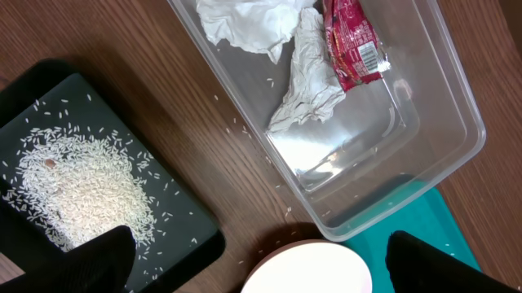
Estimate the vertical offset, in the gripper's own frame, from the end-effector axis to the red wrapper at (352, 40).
Go 5.1 cm up.
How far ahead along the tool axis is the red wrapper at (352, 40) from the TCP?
I'd say 23.1 cm.
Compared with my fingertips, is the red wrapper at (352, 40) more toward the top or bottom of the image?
The red wrapper at (352, 40) is nearer the top of the image than the fingertips.
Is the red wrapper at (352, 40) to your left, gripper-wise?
No.
